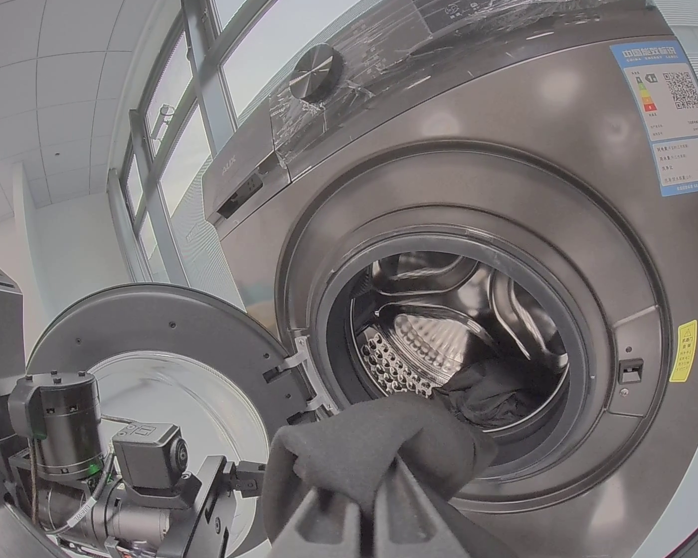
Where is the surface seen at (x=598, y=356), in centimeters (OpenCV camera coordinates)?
(20.1, 5.8, 15.0)

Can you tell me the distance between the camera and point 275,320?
0.383 metres

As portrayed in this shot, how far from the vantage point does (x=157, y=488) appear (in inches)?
3.78

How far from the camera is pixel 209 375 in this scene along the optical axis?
0.970ft

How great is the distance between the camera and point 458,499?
0.276 metres

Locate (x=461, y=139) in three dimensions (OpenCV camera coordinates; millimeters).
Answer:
(82, -105, 173)

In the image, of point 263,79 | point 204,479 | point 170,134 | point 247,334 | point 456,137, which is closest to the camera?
point 204,479

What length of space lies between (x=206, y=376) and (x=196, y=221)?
1939 mm

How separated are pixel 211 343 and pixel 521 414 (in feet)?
1.512

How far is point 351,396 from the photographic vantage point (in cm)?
35.6

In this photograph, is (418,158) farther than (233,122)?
No

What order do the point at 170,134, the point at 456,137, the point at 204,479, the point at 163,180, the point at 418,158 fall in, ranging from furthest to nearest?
the point at 163,180, the point at 170,134, the point at 418,158, the point at 456,137, the point at 204,479

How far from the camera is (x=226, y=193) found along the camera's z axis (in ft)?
1.134

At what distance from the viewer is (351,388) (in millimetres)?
363

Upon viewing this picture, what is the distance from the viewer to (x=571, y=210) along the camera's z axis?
14.5cm

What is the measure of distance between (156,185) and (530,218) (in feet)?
10.145

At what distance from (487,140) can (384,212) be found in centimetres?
10.8

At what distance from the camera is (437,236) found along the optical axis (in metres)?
0.207

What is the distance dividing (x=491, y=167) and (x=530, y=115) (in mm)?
47

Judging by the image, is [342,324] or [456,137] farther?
[342,324]

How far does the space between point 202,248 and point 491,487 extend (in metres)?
2.145

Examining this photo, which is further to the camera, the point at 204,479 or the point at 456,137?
the point at 456,137

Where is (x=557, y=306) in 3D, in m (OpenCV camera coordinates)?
(0.159, 0.018, 0.163)
